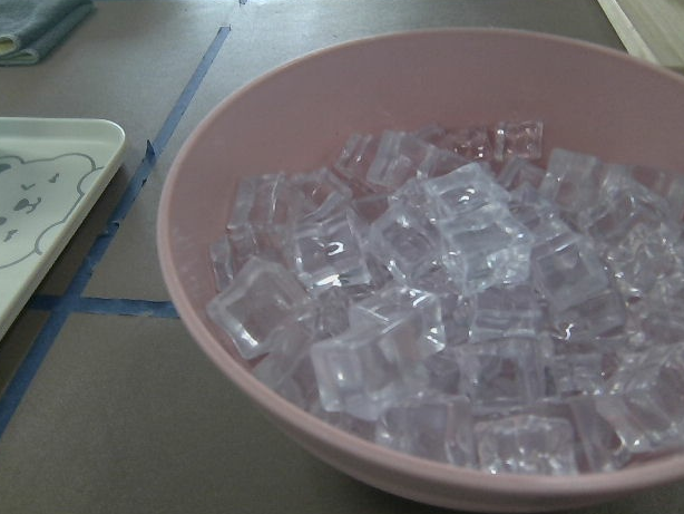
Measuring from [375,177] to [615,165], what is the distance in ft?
0.316

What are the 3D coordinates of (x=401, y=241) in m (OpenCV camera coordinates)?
(0.022, -0.006, 0.191)

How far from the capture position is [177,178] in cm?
17.4

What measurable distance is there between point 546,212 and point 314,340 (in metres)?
0.099

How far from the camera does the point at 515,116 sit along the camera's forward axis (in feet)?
0.791

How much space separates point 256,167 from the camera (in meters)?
0.218

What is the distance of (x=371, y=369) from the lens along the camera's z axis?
0.144 m

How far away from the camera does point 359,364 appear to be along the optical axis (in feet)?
0.473

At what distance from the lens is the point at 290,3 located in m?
0.511

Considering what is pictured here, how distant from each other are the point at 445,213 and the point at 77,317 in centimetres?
18.9

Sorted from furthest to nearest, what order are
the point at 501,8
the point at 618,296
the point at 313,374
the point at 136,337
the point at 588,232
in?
the point at 501,8 → the point at 136,337 → the point at 588,232 → the point at 618,296 → the point at 313,374

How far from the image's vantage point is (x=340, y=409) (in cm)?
14.1

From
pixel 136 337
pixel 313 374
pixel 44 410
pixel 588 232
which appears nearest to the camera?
pixel 313 374

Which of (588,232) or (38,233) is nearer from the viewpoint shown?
(588,232)

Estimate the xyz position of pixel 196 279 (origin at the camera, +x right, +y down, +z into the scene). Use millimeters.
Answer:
(-46, 7, 163)

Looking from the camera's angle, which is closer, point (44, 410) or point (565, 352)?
point (565, 352)

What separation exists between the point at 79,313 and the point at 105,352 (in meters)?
0.031

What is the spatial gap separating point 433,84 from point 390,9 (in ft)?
0.942

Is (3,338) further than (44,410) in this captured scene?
Yes

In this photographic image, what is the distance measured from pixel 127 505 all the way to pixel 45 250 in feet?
0.518

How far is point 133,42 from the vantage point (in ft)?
1.544

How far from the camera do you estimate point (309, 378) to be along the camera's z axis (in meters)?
0.151

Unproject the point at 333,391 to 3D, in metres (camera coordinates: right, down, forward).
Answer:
(-0.002, 0.037, 0.143)
